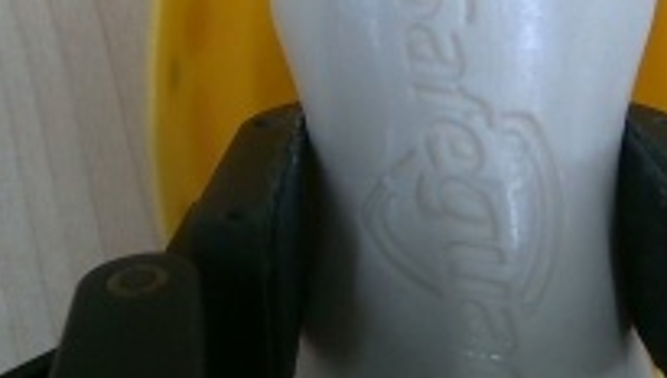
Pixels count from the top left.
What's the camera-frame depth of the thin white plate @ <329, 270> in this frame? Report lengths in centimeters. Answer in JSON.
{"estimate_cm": null}
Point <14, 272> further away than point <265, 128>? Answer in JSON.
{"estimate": true}
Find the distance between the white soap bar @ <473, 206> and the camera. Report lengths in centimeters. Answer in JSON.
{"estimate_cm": 7.8}
